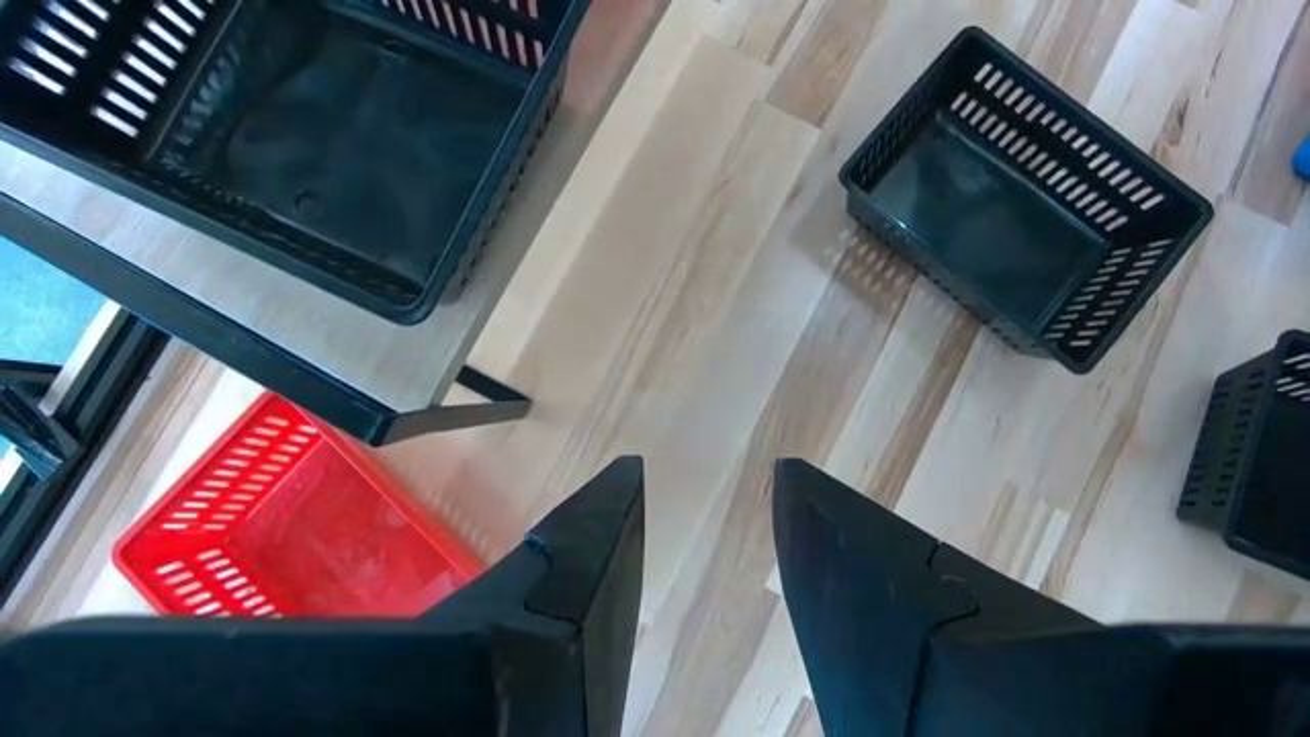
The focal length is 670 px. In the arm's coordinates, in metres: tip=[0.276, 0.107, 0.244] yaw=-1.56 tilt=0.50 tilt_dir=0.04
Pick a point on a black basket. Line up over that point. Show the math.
Black basket: at (1008, 193)
Where the gripper would land: (688, 482)
Error right in the picture ≈ 0.187 m
Error up in the picture ≈ 0.167 m
Picture right, in the arm's axes = (cos(yaw), sin(yaw)) = (cos(-1.56), sin(-1.56)) = (0.011, -1.000)
Picture up, in the arm's axes = (-sin(yaw), cos(yaw)) = (1.000, 0.011)
Move = error right × picture right + error up × picture up = 0.187 × (0.011, -1.000) + 0.167 × (1.000, 0.011) = (0.169, -0.185) m
New position = tip + move = (0.276, 0.107) + (0.169, -0.185) = (0.445, -0.078) m
Length of the move = √(0.169² + (-0.185)²) = 0.251 m
Lined up already (within 0.02 m)? 0.251 ≥ 0.02, so no
